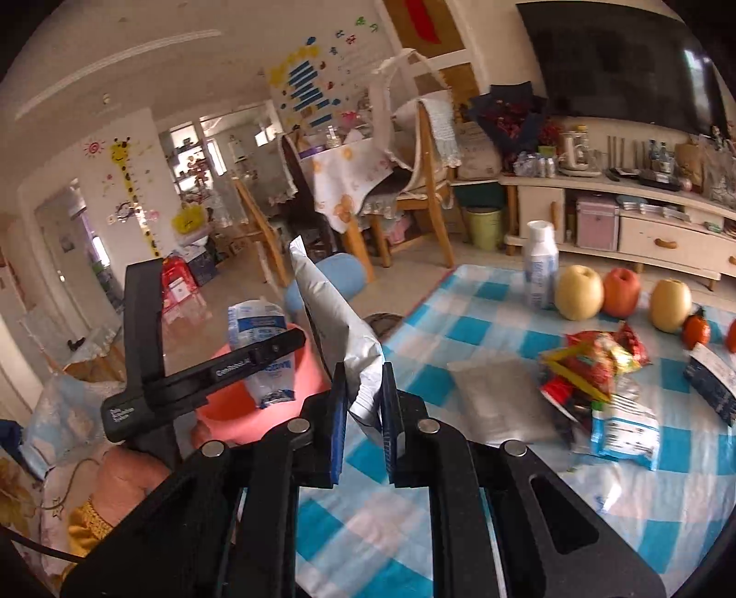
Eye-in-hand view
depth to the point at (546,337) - 33.1 cm
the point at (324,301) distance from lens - 13.3 cm
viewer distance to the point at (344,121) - 138.0 cm
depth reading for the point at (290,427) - 7.7 cm
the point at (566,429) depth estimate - 19.8 cm
